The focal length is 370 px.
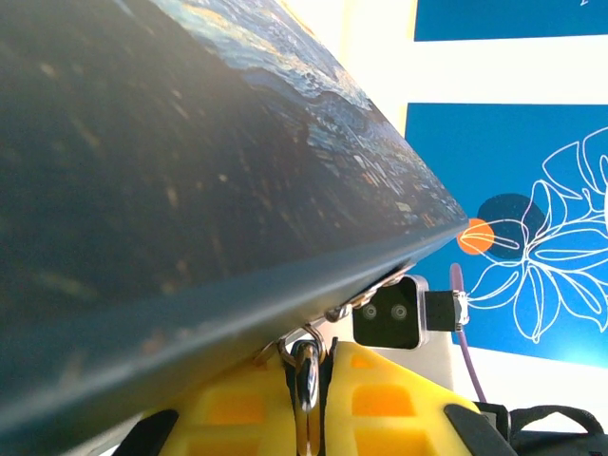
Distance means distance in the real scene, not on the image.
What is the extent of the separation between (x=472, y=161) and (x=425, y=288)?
491mm

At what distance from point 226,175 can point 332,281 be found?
0.085 ft

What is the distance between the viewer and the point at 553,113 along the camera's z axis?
60.9 cm

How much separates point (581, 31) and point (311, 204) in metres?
0.759

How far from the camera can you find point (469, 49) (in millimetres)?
646

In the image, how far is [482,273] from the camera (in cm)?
63.3

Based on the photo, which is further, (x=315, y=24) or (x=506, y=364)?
(x=506, y=364)

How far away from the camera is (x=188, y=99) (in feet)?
0.213

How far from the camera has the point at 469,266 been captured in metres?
0.638

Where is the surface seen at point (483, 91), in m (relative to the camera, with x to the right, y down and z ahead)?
(0.308, -0.234, 0.639)

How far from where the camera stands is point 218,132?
0.067 metres

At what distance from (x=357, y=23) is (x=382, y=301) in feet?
2.103

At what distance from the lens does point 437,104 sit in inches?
25.90

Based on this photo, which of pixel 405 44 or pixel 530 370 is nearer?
pixel 530 370

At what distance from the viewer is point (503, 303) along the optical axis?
623 mm

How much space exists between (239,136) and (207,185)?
17 mm

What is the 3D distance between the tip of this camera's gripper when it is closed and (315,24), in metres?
0.526

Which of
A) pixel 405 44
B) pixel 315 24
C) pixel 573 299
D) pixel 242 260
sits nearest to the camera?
pixel 242 260

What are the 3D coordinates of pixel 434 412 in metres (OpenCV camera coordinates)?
(0.021, 0.030, 0.060)

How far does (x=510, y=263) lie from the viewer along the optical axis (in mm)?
621

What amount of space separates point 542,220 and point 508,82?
24.1cm

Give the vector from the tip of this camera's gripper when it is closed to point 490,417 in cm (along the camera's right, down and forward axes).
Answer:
(9.0, 5.9, 8.8)

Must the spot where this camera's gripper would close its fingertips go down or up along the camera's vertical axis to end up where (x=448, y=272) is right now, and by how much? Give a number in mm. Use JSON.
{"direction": "down", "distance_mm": 43}

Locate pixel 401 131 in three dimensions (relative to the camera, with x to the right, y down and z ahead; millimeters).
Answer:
(174, -173, 672)

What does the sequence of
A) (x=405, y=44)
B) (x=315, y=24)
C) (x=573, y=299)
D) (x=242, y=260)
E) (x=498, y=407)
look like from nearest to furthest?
(x=242, y=260), (x=498, y=407), (x=315, y=24), (x=573, y=299), (x=405, y=44)

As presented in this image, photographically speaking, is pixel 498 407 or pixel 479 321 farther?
pixel 479 321

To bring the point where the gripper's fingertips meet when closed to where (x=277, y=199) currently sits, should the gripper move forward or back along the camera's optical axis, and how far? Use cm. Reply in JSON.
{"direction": "back", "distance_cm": 2.5}
